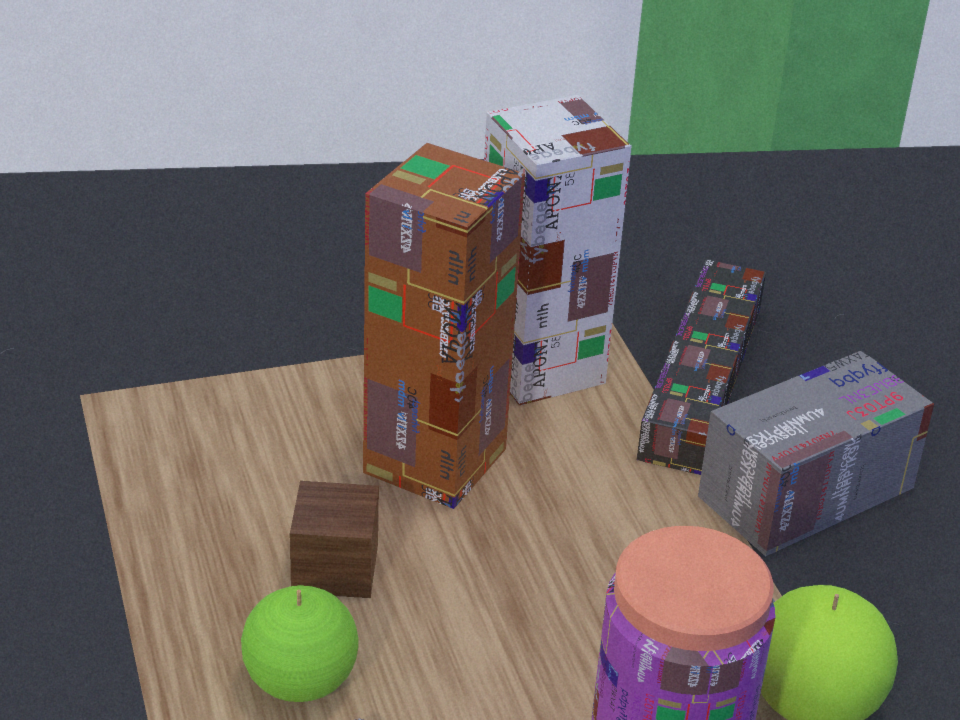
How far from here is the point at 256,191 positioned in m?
1.477

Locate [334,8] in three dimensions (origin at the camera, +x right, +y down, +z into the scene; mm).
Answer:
(-282, -681, 3486)

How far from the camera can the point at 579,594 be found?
1.111m

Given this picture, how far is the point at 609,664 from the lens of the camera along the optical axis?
923 mm

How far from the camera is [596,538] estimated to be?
115.3 centimetres

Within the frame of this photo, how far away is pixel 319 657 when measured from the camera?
0.994 m

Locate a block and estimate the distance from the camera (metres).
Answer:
(335, 537), 1.071 metres

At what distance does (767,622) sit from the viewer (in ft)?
2.977

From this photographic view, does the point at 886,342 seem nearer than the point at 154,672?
No

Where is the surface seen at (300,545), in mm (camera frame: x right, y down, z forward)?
(-107, 111, 1077)

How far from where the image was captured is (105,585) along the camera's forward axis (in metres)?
1.099

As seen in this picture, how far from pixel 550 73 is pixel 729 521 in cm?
223.2

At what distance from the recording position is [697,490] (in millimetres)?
1196

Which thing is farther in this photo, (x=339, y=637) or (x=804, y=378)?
(x=804, y=378)

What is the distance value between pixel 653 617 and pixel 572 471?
327mm

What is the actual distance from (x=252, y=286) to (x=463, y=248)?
355 mm

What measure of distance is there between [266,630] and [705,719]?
0.251m
